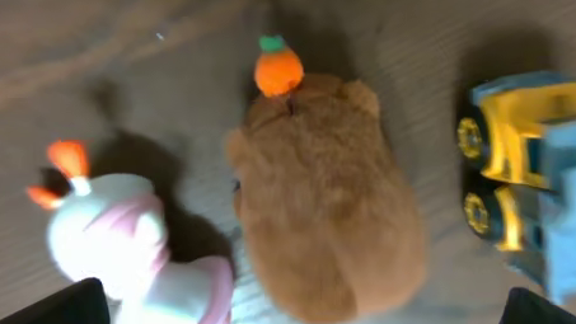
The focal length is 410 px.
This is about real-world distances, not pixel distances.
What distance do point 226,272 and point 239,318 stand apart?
0.040 m

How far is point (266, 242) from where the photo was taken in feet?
0.547

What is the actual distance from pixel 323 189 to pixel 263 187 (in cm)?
2.5

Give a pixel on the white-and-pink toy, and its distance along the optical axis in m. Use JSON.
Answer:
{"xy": [134, 262], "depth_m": 0.194}

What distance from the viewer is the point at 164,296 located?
0.198 metres

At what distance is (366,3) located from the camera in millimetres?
221

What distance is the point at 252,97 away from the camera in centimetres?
22.7

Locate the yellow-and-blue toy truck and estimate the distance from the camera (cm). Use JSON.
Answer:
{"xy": [560, 193], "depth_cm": 16.7}

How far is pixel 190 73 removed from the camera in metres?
0.223

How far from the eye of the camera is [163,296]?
0.198 metres

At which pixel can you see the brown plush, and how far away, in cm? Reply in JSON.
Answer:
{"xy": [328, 214], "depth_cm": 15.7}

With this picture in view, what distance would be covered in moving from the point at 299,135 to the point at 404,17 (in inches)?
4.18

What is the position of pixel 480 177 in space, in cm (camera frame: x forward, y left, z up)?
(23.6, -11.2, -0.9)

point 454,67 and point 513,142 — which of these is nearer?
point 513,142

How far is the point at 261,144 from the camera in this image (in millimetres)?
171

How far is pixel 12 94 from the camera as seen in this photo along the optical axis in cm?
22.2

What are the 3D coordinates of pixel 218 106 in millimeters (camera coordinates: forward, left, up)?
(227, 38, 30)

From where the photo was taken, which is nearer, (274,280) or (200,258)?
(274,280)

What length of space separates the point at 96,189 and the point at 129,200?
0.051 ft

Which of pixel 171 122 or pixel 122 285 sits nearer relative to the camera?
pixel 122 285
